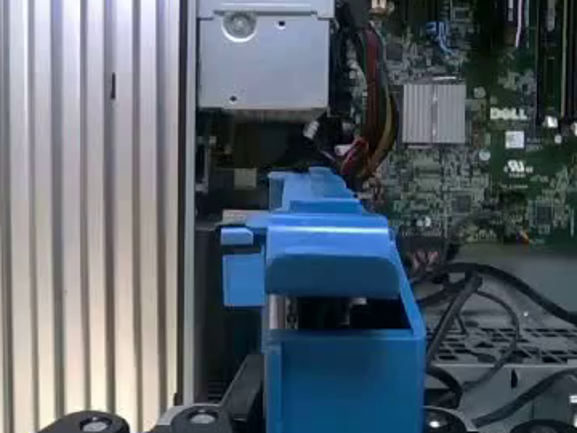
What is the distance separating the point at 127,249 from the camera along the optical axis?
18.19 inches

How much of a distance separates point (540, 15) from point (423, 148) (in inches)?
4.77

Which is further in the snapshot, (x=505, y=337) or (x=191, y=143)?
(x=505, y=337)

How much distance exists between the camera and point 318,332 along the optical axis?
0.333ft

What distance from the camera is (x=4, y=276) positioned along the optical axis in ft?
1.502

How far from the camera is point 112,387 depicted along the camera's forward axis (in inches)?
18.38

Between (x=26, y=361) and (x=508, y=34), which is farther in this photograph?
(x=26, y=361)

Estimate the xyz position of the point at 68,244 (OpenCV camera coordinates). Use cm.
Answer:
(-16.1, 2.0, 45.9)

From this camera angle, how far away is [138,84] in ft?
1.492

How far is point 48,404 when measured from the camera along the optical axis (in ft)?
1.521

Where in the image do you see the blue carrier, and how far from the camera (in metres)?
(338, 368), 0.101 metres

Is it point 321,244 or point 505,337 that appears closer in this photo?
point 321,244

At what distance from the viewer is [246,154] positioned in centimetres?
44.4

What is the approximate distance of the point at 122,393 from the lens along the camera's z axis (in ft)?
1.534

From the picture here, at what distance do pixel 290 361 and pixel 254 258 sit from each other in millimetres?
218

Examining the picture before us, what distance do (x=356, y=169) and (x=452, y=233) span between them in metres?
0.098

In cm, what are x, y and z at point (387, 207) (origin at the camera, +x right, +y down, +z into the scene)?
(6.9, -0.7, 45.5)

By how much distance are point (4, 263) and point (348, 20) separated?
11.78 inches
